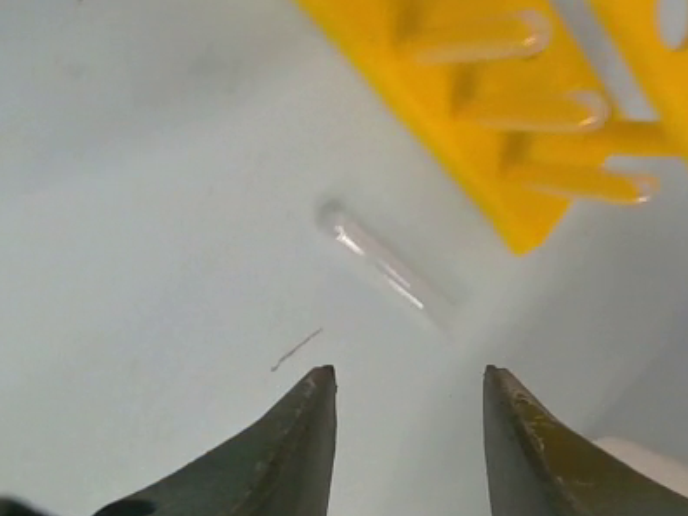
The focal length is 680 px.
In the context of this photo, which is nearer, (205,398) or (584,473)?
(584,473)

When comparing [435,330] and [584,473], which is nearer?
[584,473]

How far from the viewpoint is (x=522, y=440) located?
3.84 inches

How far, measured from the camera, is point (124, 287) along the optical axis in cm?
23.6

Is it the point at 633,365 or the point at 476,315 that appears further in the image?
the point at 633,365

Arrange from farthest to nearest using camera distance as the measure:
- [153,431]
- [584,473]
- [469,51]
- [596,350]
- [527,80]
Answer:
[596,350]
[527,80]
[153,431]
[469,51]
[584,473]

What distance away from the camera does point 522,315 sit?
0.304 m

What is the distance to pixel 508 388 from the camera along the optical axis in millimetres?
127

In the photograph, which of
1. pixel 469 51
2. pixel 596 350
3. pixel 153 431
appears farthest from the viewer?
pixel 596 350

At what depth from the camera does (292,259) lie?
0.257 m

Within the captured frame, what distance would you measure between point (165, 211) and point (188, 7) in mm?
66

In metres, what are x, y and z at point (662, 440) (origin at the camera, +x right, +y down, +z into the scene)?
(0.179, 0.102, 0.357)

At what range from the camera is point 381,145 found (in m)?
0.263

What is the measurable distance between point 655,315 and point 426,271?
0.143 m

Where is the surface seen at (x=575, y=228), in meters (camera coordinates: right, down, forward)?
(0.108, -0.014, 0.308)

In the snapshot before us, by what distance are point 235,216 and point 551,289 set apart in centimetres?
15.1

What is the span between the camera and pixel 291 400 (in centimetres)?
12.5

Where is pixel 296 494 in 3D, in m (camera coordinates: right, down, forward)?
(-0.007, 0.035, 0.098)

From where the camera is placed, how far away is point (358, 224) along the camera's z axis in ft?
0.869

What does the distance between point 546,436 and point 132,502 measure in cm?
5.9

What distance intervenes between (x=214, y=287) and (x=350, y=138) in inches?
2.92

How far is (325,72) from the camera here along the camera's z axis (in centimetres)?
25.1

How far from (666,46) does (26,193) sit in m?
0.199
